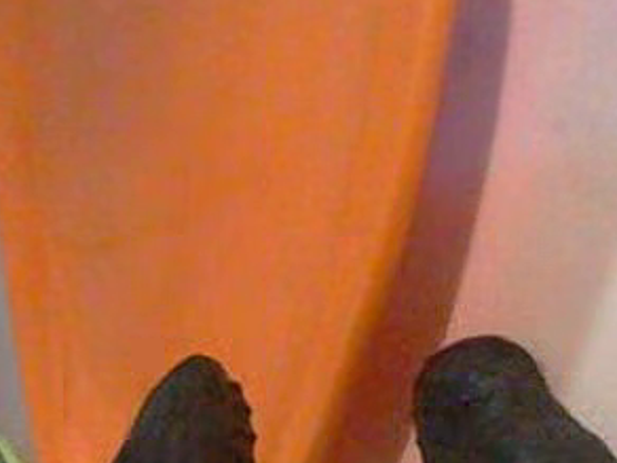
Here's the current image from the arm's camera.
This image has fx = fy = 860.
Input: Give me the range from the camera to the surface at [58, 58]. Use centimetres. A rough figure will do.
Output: About 26 centimetres.
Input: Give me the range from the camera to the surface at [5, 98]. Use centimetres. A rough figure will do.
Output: About 29 centimetres.
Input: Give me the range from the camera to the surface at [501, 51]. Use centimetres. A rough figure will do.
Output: About 11 centimetres.
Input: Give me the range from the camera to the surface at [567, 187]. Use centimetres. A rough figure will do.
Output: About 10 centimetres.
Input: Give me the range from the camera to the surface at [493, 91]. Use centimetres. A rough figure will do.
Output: About 11 centimetres.
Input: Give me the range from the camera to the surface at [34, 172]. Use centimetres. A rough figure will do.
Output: About 27 centimetres.
